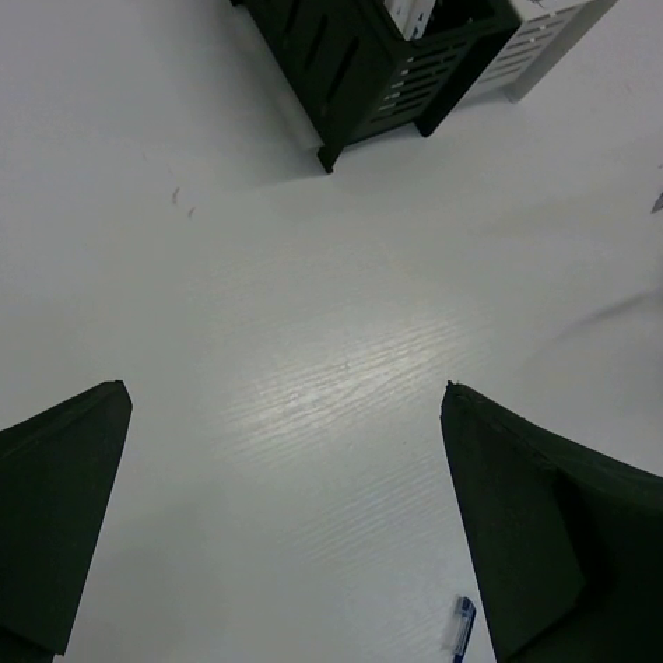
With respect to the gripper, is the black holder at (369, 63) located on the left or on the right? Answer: Right, no doubt.
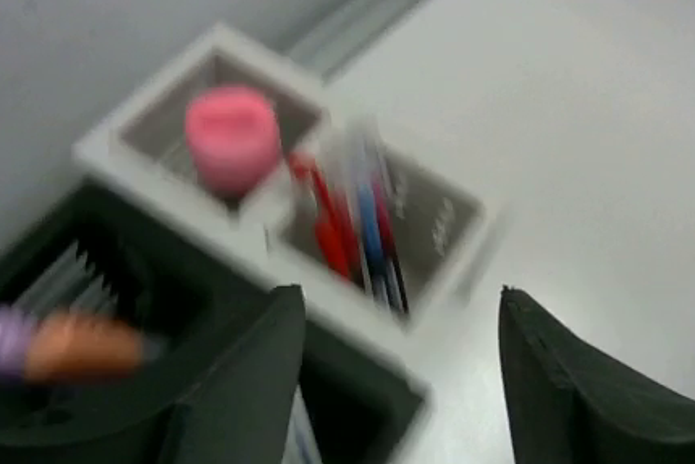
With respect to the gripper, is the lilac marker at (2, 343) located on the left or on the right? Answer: Left, no doubt.
